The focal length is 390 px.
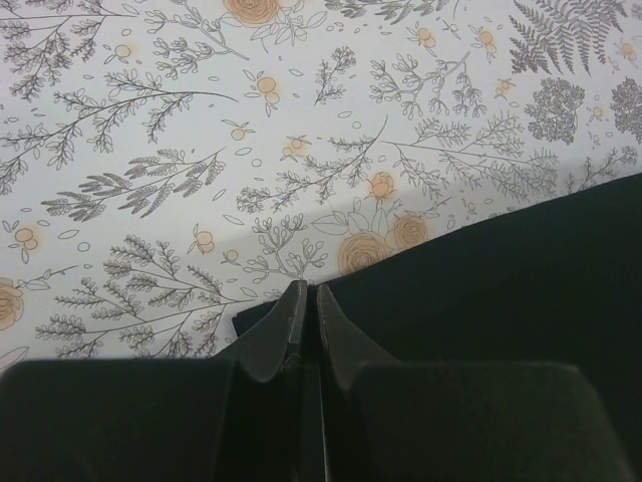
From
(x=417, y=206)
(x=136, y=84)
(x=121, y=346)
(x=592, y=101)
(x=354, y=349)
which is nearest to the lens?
(x=354, y=349)

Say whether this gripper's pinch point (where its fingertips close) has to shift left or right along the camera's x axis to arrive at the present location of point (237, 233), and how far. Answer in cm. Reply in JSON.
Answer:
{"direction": "left", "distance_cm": 4.7}

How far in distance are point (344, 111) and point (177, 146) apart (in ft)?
0.390

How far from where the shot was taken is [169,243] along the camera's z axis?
24.1 cm

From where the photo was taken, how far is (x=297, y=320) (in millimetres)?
106

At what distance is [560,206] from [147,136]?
30.4 centimetres

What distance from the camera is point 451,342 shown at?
0.798ft

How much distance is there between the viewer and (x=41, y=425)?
0.030 meters

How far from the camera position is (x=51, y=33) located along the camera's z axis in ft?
0.794

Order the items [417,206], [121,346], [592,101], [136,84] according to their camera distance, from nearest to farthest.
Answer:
[121,346] < [136,84] < [417,206] < [592,101]

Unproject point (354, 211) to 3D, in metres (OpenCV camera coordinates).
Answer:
(0.029, -0.023, 0.274)

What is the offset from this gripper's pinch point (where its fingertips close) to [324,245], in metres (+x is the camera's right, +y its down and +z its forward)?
(0.009, -0.017, 0.116)

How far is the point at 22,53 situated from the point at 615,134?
1.502 ft

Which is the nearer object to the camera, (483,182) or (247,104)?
(247,104)

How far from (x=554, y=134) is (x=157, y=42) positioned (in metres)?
0.316

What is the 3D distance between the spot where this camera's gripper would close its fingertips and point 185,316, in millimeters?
120

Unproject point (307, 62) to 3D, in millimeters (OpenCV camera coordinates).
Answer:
(-4, -130, 281)

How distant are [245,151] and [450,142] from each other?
157 millimetres

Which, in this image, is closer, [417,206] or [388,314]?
[388,314]

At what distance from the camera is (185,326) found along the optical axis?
0.778 ft

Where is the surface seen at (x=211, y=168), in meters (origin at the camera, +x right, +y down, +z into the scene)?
(-0.066, -0.049, 0.254)

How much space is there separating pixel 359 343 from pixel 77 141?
0.230 meters

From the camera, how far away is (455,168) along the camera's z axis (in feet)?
0.982

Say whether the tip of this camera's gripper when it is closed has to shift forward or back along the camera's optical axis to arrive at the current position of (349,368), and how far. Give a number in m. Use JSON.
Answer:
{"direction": "back", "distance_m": 0.077}

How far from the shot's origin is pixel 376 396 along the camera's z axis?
3.9cm

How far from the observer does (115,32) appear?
251 millimetres

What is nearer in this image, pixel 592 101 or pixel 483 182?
pixel 483 182
